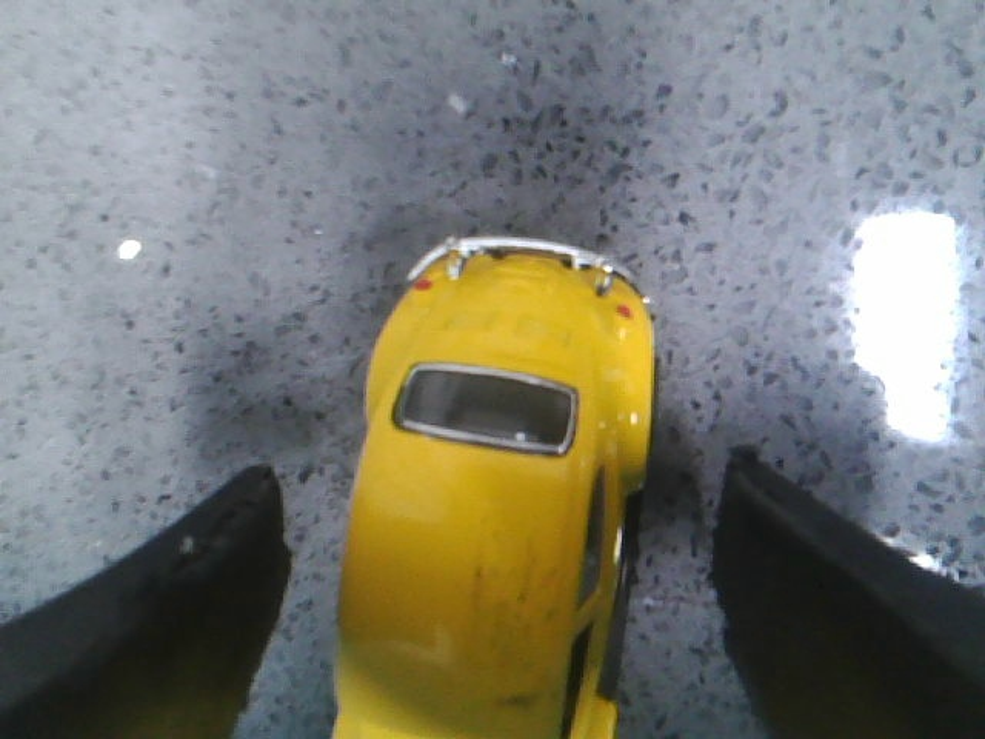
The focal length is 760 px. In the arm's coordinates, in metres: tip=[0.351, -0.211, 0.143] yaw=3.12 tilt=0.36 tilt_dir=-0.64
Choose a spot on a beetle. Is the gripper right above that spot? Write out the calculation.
Beetle: pixel (493, 524)
Spot straight below the gripper: (491, 554)
Error right in the image ≈ 0.006 m
Error up in the image ≈ 0.013 m
Image right, in the arm's axes = (cos(yaw), sin(yaw)) = (cos(3.12), sin(3.12)) = (-1.000, 0.022)
Image up, in the arm's axes = (-sin(yaw), cos(yaw)) = (-0.022, -1.000)
Move = error right × image right + error up × image up = 0.006 × (-1.000, 0.022) + 0.013 × (-0.022, -1.000) = (-0.006, -0.013) m
New position = tip + move = (0.351, -0.211) + (-0.006, -0.013) = (0.345, -0.224) m
Length of the move = √((-0.006)² + (-0.013)²) = 0.014 m
Lined up (within 0.02 m)? 0.014 < 0.02, so yes
